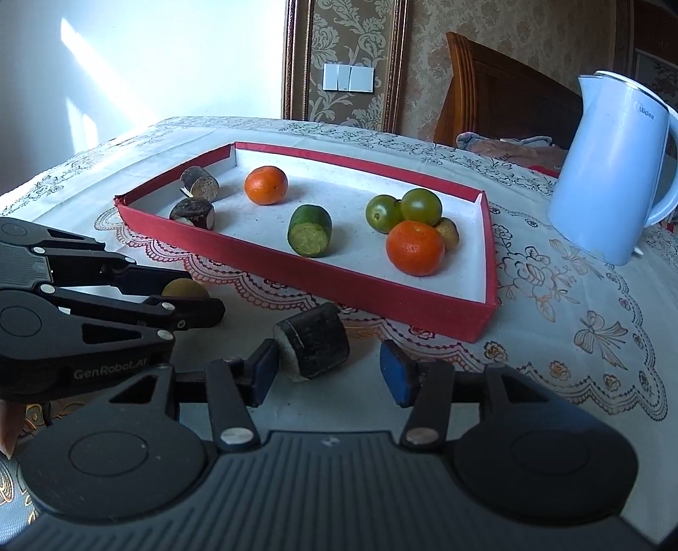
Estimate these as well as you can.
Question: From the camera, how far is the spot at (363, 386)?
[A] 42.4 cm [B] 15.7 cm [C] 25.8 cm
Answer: [B]

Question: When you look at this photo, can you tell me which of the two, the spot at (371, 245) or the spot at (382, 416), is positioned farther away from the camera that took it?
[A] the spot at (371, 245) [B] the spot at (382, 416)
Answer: [A]

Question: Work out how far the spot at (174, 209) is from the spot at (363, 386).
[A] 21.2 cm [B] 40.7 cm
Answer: [A]

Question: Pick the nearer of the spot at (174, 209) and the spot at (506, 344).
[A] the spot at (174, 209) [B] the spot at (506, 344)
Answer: [B]

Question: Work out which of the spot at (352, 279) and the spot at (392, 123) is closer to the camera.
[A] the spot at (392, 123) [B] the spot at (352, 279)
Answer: [B]

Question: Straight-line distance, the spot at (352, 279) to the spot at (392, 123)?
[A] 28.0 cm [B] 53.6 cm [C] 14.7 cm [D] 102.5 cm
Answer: [D]

